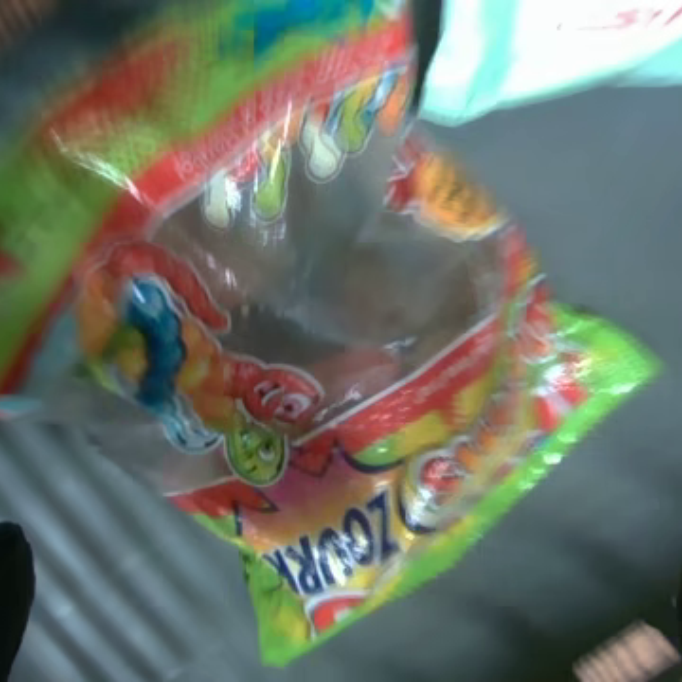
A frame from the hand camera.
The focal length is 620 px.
**Question:** How far do the arm's fingertips sit from the packet at pixel (228,281)? Measure in centimetres. Round it. Digits only.
**Answer:** 9

